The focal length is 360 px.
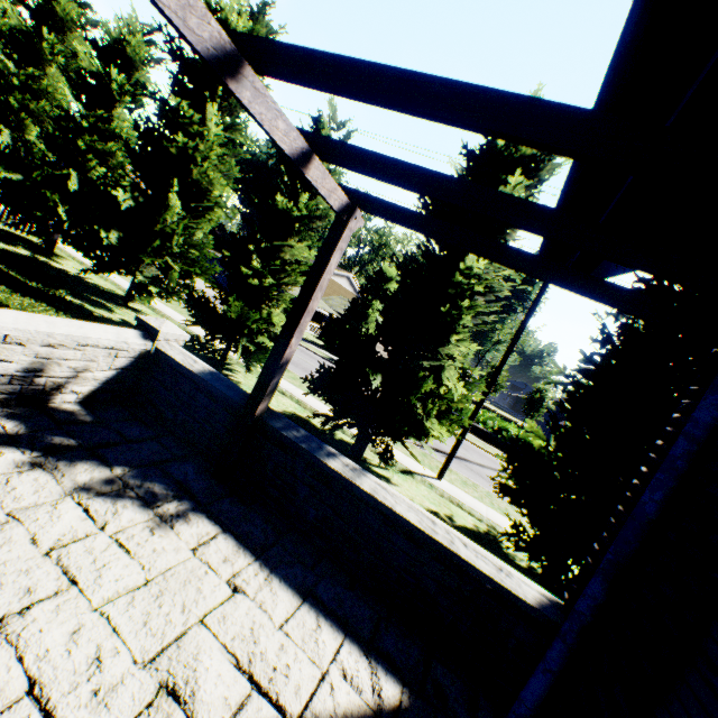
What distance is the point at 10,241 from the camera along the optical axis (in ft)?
48.6

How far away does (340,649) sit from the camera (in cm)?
251

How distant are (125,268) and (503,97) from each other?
592 inches

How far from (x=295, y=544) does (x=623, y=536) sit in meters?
2.56

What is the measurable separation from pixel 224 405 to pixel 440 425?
21.8 ft

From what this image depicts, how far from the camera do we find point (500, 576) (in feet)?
9.44

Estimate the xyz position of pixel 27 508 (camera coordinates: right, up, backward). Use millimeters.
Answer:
(-2199, -993, -2381)

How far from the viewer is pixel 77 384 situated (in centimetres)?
368

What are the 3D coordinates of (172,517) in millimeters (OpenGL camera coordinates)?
(-1513, -1286, -2908)

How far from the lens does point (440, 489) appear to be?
11.1 meters

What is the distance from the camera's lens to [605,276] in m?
2.98

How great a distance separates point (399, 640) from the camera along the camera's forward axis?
2844mm

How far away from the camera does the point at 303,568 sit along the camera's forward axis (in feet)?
10.1

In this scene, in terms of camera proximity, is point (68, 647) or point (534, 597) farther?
point (534, 597)

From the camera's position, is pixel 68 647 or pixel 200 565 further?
pixel 200 565

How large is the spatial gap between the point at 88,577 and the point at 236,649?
0.99m

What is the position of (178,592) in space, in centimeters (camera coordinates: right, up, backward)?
(-117, -152, -233)

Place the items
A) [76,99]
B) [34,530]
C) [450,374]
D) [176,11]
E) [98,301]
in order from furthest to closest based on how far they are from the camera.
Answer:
[76,99] > [98,301] > [450,374] > [34,530] > [176,11]

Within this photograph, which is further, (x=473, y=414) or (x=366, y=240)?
(x=366, y=240)

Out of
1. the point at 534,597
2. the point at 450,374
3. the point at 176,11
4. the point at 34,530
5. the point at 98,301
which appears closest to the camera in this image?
the point at 176,11

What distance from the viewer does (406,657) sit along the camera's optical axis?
271cm

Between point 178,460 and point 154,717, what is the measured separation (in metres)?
2.26

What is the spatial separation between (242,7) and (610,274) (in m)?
16.0
